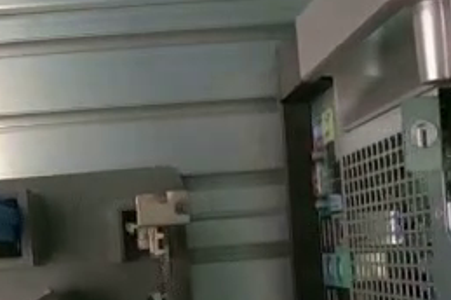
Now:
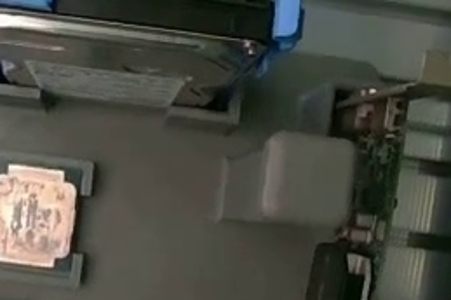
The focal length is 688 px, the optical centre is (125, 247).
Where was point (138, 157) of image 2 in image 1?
out of view
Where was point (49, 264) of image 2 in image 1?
out of view
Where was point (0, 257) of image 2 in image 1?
out of view
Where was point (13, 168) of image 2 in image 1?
out of view
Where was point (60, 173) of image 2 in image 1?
out of view
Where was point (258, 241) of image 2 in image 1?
out of view
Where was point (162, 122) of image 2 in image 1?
out of view
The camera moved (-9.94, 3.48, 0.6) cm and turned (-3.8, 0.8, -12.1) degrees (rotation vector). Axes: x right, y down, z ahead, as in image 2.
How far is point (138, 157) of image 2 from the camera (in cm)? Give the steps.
Match in image 1: out of view, so can't triangulate
Depth by eye ≈ 35.6 cm
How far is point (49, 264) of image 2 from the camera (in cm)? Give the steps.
Match in image 1: out of view, so can't triangulate
Depth by eye ≈ 34.7 cm
